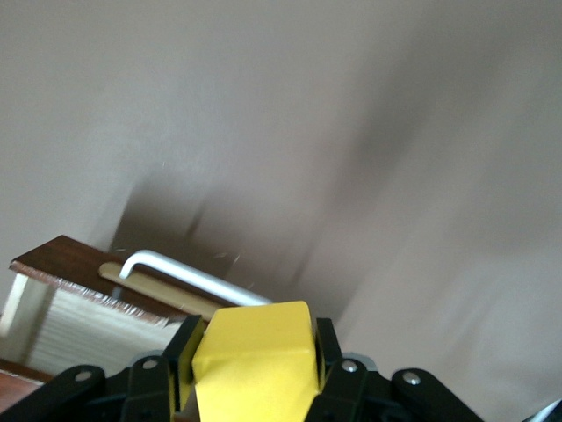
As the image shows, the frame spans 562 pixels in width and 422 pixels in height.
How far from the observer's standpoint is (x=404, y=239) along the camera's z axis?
1.653 ft

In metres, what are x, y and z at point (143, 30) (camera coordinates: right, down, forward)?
(-0.171, -0.223, 0.413)

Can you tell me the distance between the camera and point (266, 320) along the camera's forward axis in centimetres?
14.1

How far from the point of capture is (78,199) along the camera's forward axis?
467 millimetres

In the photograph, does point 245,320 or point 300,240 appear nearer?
point 245,320

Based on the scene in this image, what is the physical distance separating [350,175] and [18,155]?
447 mm

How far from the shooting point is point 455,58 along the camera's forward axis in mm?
437

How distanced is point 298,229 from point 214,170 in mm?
144

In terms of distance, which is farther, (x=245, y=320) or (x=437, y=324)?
(x=437, y=324)

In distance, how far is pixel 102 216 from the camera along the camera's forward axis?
476 millimetres

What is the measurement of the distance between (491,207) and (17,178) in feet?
2.195

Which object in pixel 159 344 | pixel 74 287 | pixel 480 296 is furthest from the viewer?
pixel 480 296

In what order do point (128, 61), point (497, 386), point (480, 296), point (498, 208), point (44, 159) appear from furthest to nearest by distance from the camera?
point (497, 386)
point (480, 296)
point (498, 208)
point (44, 159)
point (128, 61)

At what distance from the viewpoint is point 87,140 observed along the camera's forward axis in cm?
44.6

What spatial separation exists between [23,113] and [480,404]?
0.850 m

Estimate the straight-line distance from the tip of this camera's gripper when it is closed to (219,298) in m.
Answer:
0.234

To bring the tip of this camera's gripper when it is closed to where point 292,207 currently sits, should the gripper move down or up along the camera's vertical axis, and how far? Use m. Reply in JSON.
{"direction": "up", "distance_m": 0.066}

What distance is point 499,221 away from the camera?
505 mm

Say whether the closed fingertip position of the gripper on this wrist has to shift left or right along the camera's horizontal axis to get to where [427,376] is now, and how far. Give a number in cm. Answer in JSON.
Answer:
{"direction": "right", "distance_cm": 5.6}

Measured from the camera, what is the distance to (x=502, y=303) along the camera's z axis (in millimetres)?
546

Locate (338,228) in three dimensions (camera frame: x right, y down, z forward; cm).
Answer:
(8.0, 2.3, 49.6)

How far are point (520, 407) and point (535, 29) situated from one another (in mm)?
619

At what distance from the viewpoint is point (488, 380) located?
588 millimetres

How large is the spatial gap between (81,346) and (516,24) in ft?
2.175

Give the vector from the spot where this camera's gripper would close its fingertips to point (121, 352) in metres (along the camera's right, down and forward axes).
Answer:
(-0.179, 0.106, 0.233)

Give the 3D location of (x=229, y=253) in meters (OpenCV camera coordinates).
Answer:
(-0.079, 0.061, 0.501)

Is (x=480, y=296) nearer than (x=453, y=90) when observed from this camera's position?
No
